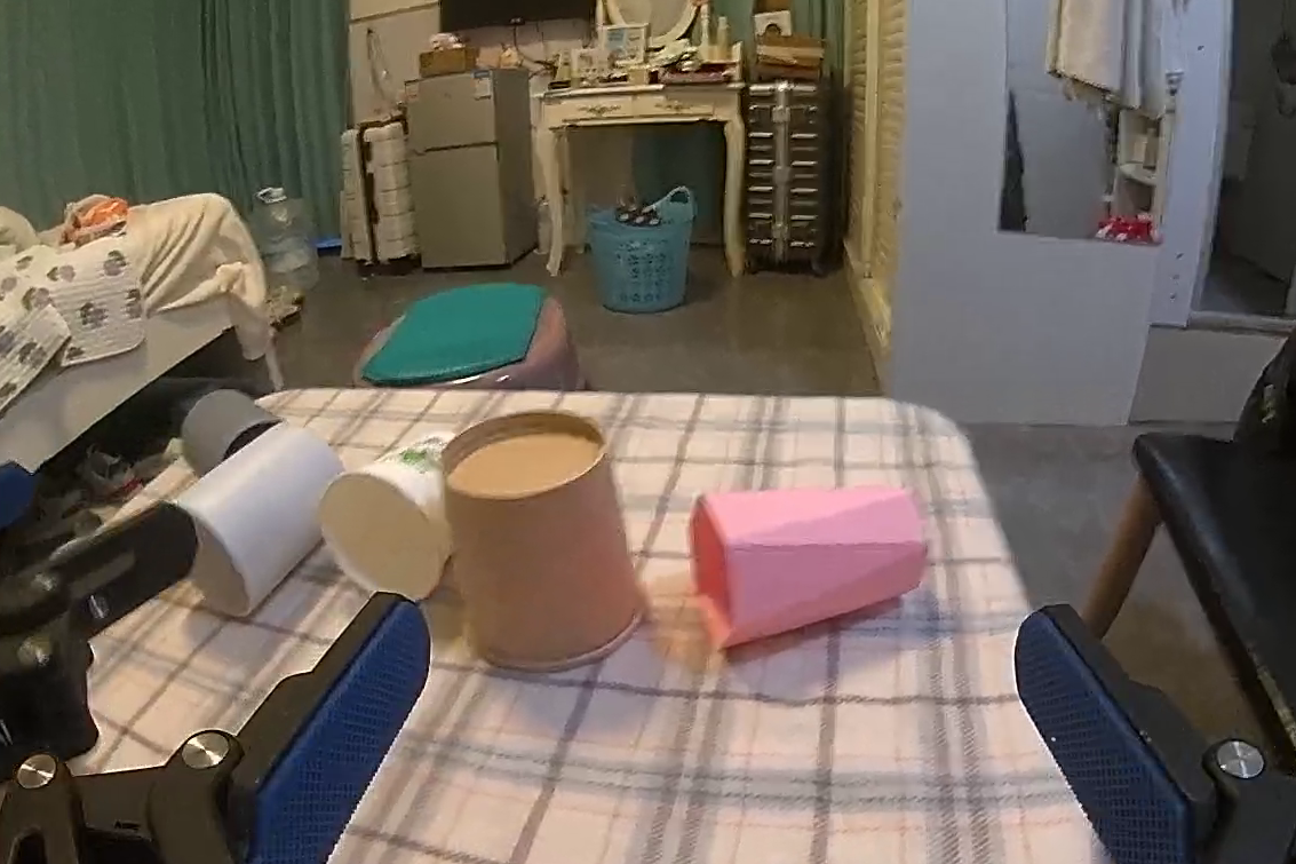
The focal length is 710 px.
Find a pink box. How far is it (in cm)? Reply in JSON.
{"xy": [780, 561], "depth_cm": 27.6}
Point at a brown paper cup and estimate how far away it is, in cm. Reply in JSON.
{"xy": [545, 571], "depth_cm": 26.7}
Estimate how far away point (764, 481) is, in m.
0.42
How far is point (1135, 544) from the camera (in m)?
0.58
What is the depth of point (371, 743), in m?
0.08
